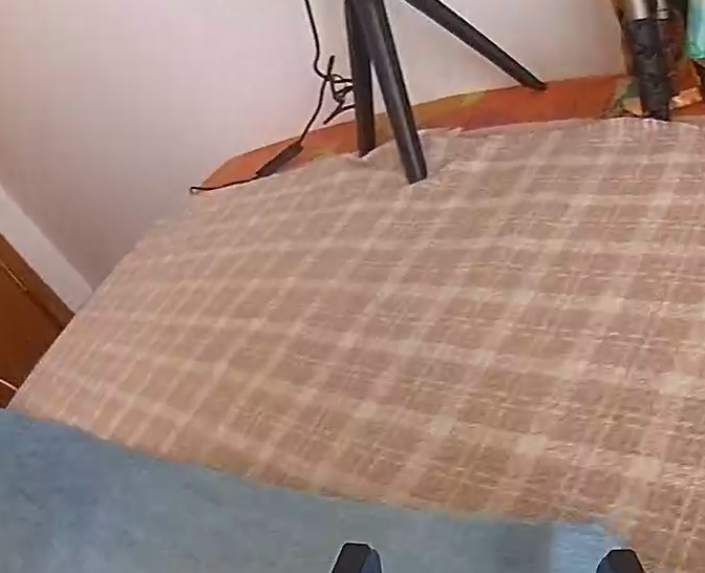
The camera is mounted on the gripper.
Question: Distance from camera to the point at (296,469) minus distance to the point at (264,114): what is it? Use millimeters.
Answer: Looks like -477 mm.

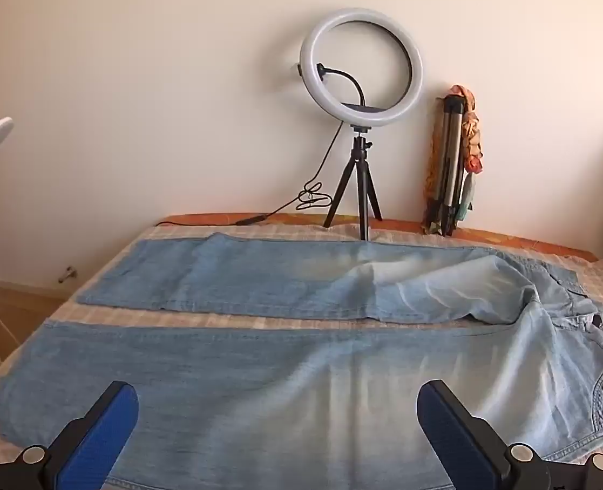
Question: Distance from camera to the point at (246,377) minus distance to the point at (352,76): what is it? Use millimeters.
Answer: Looks like -295 mm.

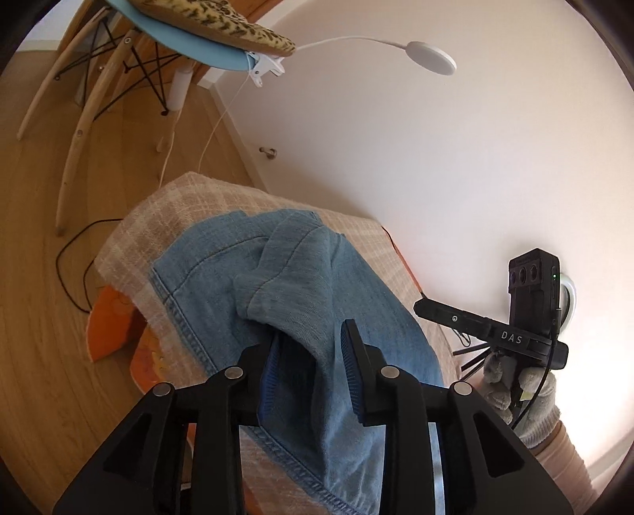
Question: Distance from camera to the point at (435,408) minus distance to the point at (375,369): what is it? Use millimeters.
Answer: Looks like -21 mm.

